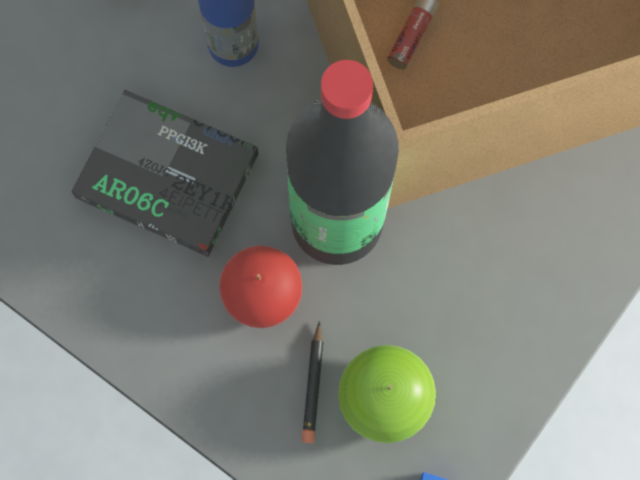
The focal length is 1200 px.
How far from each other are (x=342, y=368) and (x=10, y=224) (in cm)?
29.7

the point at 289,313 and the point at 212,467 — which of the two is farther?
the point at 212,467

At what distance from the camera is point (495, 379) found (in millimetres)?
955

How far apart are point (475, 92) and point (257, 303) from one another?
0.878 ft

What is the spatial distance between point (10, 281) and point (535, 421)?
43.6 cm

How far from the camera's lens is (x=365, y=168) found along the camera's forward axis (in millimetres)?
776

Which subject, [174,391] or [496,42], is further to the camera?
[496,42]

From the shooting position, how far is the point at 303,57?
1022mm

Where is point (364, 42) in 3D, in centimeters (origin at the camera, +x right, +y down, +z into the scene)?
(3.1, -13.9, 84.2)

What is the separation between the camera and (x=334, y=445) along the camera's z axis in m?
0.941

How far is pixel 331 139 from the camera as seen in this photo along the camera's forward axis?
0.749 meters

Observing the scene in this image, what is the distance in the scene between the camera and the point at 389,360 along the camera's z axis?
895 mm

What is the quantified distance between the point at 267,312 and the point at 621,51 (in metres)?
0.382

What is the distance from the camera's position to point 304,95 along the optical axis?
101.3 centimetres

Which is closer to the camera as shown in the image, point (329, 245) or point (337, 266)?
point (329, 245)

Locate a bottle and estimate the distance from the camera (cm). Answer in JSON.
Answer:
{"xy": [340, 168], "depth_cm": 77.0}

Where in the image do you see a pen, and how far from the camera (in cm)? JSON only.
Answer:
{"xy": [313, 387], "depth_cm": 94.3}

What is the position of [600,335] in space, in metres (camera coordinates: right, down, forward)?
(0.226, 0.077, 0.964)

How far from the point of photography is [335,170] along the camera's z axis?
0.772 metres
